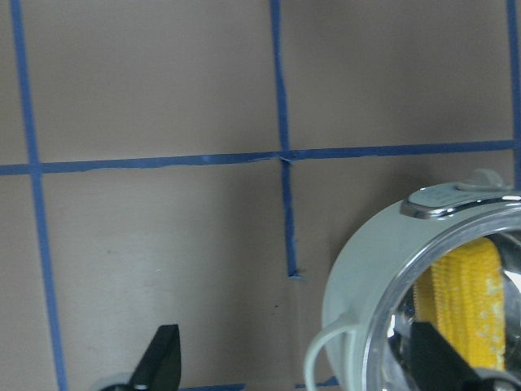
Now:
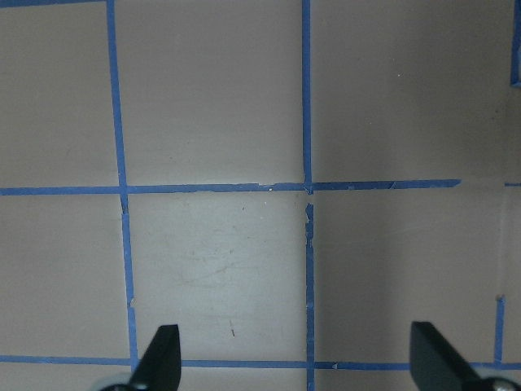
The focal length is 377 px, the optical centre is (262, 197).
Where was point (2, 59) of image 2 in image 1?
out of view
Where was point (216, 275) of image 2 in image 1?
out of view
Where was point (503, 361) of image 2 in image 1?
out of view
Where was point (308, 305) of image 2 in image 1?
out of view
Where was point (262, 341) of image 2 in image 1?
out of view
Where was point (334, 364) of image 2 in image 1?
out of view
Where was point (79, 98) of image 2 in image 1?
out of view
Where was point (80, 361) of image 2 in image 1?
out of view
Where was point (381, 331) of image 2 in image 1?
out of view
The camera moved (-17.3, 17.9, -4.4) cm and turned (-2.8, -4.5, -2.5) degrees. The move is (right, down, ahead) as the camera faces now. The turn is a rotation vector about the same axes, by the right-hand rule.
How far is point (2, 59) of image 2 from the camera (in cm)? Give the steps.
In image 1: out of view, so can't triangulate
Depth ~ 47.9 cm
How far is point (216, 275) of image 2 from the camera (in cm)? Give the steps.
In image 1: out of view, so can't triangulate
Depth ~ 49.5 cm
